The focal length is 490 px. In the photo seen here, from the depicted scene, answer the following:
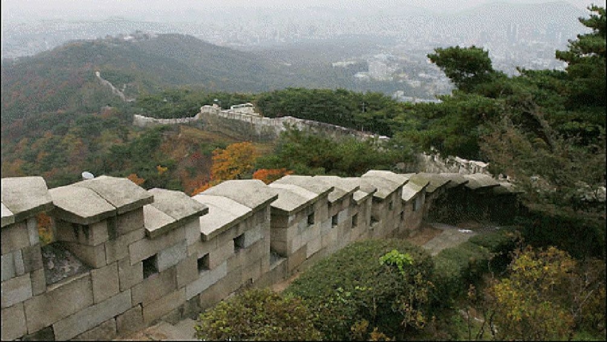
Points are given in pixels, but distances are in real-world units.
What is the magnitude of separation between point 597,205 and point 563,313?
257 centimetres

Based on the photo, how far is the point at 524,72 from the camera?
11500mm

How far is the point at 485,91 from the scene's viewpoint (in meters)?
11.2

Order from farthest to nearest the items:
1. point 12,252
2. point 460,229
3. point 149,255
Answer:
1. point 460,229
2. point 149,255
3. point 12,252

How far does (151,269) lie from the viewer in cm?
498

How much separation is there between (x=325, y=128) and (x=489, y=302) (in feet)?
111

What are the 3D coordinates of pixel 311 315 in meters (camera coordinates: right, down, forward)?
(0.07, 1.40, 4.79)

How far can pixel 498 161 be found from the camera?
841 centimetres

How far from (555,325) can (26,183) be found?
526 cm

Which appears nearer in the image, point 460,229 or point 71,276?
point 71,276

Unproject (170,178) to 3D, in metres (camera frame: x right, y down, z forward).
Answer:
(-9.77, 0.53, 36.34)

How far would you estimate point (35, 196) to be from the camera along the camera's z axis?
395cm

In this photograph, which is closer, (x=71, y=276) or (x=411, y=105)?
(x=71, y=276)

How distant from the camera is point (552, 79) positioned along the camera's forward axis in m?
9.87

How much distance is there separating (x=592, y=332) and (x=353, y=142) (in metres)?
14.6

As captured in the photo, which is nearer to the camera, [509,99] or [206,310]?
[206,310]

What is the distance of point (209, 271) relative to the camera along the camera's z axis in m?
5.51

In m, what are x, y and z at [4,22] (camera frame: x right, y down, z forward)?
(-2.60, -1.29, 4.29)

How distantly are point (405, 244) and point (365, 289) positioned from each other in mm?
1087

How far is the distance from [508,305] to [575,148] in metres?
3.40

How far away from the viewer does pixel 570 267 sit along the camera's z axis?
6.41 meters

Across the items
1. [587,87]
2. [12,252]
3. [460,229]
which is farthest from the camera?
[460,229]

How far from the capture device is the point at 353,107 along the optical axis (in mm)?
40344
